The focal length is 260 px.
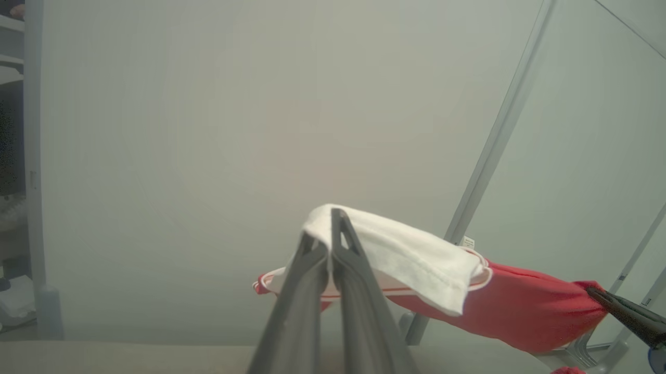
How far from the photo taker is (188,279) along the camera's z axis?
60.1cm

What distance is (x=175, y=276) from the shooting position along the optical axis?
23.23 inches

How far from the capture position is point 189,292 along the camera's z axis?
613mm

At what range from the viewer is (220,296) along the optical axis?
639mm

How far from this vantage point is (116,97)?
0.438 meters

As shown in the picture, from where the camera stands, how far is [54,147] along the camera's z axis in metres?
0.440

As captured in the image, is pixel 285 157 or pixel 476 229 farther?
pixel 476 229

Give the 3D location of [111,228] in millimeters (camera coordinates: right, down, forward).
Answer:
(-458, 63, 517)

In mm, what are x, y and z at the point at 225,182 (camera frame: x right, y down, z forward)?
(-227, -33, 542)

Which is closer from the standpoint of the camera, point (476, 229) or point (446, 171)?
point (446, 171)

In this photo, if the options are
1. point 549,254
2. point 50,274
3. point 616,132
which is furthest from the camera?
point 549,254

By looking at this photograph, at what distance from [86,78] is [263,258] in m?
0.485

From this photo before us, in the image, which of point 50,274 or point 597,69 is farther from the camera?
point 597,69

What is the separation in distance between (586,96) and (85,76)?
116.9cm

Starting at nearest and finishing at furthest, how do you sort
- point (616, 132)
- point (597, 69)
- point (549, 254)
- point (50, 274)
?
point (50, 274) → point (597, 69) → point (616, 132) → point (549, 254)

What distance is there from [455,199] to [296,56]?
54.8 cm

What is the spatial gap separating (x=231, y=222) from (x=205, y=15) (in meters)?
0.398

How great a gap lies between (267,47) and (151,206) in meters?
0.395

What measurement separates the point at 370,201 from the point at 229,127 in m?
0.366

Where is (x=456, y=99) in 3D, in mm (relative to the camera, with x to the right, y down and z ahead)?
(294, -236, 603)

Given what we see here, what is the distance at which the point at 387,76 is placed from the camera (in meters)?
0.543

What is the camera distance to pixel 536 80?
63.0cm

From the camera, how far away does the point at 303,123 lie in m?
0.538
